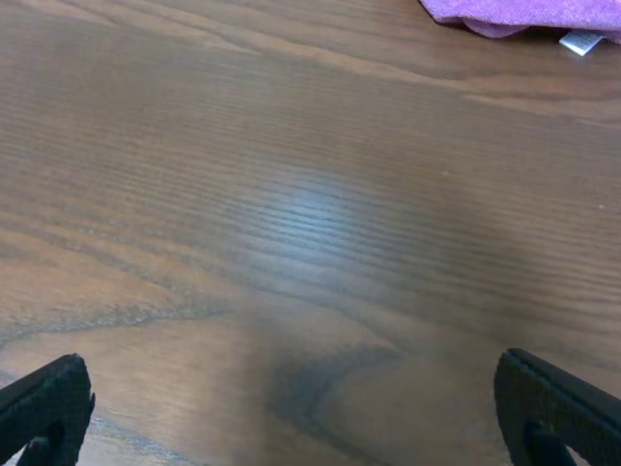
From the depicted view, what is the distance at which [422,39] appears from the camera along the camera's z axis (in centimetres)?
31.3

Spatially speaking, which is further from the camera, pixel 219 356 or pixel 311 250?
pixel 311 250

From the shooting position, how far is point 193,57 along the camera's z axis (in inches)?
10.89

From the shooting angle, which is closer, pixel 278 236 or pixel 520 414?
pixel 520 414

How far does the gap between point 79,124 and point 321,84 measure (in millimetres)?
152

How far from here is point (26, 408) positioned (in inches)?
2.97

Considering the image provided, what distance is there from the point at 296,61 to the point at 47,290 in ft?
0.684

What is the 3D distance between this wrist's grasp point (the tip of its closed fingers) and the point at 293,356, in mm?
95

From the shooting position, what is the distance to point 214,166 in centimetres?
23.5

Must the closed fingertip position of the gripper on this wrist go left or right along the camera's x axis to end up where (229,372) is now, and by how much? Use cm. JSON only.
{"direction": "left", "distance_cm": 2.9}

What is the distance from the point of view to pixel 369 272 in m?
0.213

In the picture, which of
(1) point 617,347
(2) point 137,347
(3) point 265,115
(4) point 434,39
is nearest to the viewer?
(2) point 137,347

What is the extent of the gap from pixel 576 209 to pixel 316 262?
6.15 inches

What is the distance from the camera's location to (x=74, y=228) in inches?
8.07

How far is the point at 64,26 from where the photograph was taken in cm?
27.9

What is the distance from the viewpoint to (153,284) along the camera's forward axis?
196 millimetres

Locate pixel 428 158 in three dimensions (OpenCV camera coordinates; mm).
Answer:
(70, -44, 255)

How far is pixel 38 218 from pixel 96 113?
0.076 metres

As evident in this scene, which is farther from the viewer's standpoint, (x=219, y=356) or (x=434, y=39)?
(x=434, y=39)

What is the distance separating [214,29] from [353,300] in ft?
0.718

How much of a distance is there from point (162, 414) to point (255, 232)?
0.095m

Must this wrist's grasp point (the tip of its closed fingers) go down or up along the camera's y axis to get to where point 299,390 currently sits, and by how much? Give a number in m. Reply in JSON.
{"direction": "down", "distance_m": 0.033}

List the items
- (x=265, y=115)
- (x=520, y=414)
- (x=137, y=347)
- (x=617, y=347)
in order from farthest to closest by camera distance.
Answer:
(x=265, y=115)
(x=617, y=347)
(x=137, y=347)
(x=520, y=414)

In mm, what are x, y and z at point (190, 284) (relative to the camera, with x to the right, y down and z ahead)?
(-58, 25, 198)

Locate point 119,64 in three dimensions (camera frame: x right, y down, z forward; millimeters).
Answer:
(-126, -111, 266)

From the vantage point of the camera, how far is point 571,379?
7.8 centimetres

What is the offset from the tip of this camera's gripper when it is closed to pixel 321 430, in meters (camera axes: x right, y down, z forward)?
(0.011, 0.047, 0.079)
